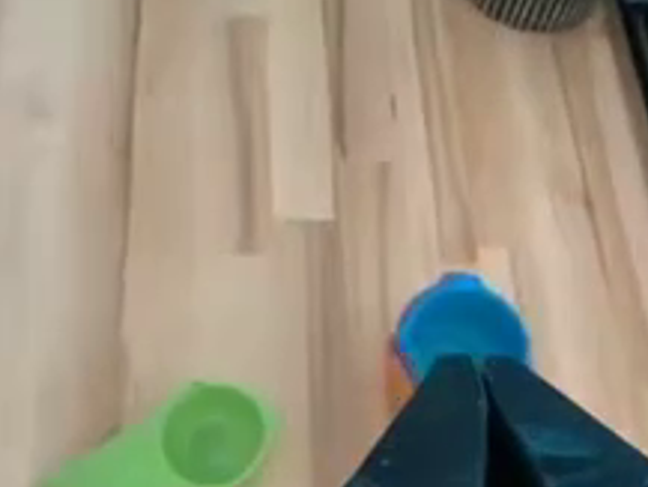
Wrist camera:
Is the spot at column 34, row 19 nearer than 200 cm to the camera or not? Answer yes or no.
yes
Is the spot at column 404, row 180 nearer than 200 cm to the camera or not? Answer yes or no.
yes
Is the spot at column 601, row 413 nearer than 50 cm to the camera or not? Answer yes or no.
no
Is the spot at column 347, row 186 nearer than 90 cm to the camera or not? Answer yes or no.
yes
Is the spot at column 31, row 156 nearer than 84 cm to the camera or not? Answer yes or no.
yes
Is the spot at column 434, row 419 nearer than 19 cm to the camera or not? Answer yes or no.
yes
